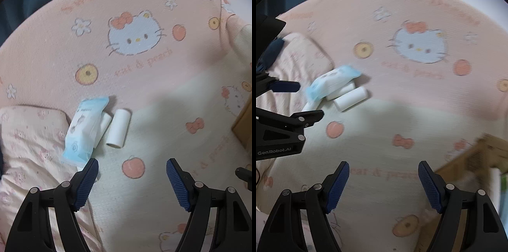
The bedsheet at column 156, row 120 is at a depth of 32.0cm.
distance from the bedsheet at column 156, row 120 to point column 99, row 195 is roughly 25.1cm
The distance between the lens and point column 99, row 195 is 26.8cm.
